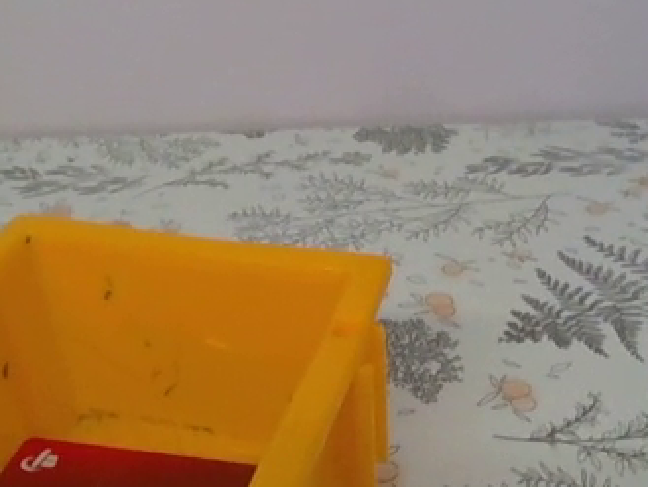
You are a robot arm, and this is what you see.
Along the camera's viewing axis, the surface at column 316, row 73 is 487 mm out.
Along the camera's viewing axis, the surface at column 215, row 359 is 252 mm out.
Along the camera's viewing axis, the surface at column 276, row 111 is 500 mm out.
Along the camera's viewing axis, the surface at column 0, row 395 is 250 mm out.
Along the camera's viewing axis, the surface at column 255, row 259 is 235 mm out.
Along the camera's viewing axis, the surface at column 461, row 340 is 324 mm out.
